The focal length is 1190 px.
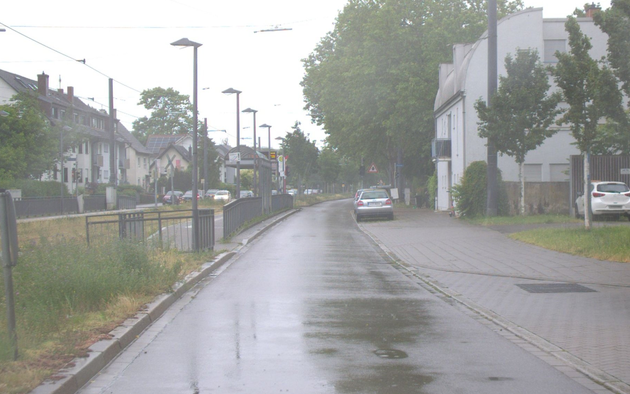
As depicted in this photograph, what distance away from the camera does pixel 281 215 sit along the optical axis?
54588 millimetres

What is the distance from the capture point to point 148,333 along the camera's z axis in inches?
475

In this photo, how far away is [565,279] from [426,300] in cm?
376

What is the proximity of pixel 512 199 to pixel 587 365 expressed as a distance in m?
39.6

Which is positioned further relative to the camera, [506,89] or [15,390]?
[506,89]

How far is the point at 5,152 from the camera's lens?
77.6m

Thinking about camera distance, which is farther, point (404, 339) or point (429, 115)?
point (429, 115)

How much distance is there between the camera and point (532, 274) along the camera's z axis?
20123mm

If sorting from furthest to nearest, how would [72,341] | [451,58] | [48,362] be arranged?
1. [451,58]
2. [72,341]
3. [48,362]

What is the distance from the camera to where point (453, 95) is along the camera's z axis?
6433cm

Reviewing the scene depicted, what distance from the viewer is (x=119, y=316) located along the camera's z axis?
1235cm

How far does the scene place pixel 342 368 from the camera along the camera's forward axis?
9.81 m

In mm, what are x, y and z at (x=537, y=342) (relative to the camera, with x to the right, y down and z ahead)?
(2189, 1419, 11670)

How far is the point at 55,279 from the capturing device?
40.5 ft

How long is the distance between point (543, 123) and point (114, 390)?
3832 centimetres

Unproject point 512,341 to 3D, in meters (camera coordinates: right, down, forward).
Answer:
(1.92, 1.40, 11.59)

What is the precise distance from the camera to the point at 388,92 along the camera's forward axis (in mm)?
74098

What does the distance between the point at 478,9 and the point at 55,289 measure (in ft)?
229

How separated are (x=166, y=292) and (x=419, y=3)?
6485 cm

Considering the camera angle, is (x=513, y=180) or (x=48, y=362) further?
(x=513, y=180)

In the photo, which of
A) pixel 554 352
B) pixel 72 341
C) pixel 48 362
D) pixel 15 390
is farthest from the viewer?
pixel 554 352

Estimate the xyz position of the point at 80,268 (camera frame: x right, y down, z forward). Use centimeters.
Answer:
(-247, 74, 1256)

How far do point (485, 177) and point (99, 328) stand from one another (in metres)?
39.2
